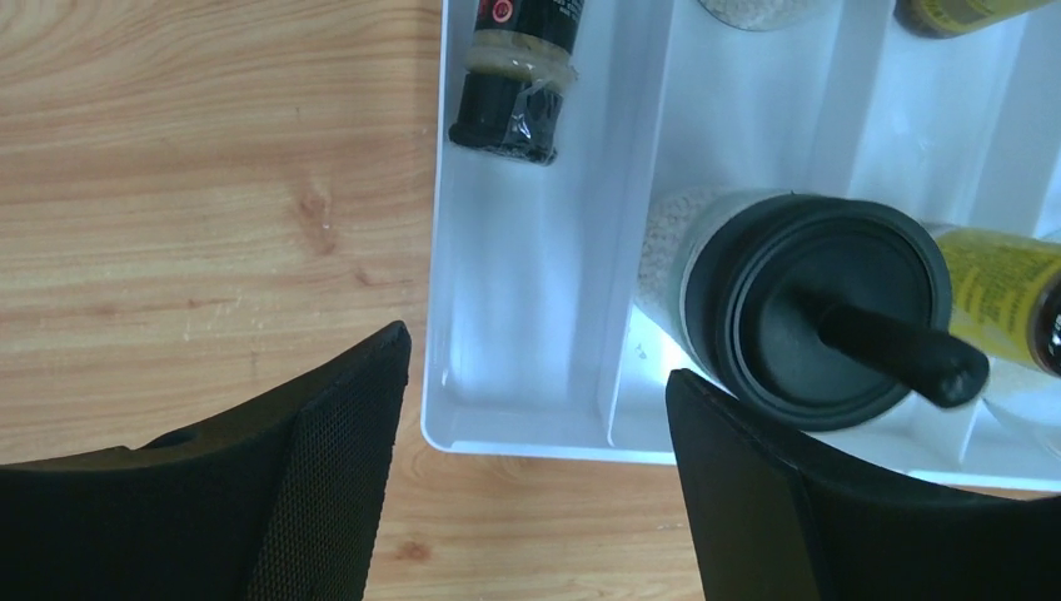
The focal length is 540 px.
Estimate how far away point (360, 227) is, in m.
0.23
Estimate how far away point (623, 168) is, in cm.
23.2
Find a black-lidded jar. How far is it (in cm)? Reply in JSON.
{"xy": [521, 75], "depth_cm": 18.5}
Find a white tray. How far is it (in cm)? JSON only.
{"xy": [841, 107], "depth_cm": 22.2}
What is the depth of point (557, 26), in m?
0.18
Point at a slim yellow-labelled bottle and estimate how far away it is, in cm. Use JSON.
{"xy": [1004, 266], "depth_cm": 16.0}
